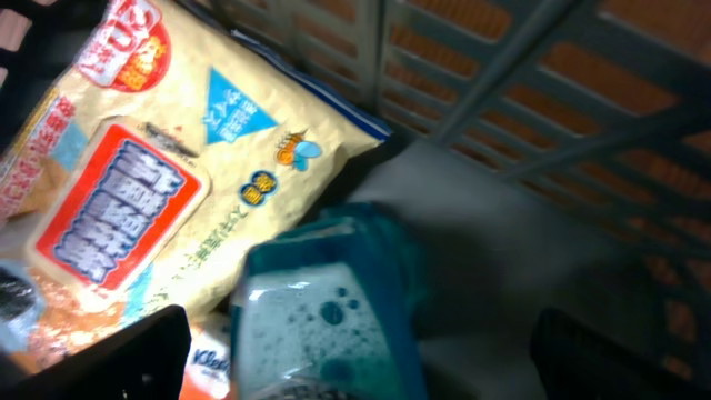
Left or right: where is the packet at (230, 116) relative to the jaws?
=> left
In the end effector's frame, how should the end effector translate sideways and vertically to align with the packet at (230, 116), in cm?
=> left: 5.2, then up: 3.8
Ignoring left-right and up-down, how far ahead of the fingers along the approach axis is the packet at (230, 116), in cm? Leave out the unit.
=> 7.7
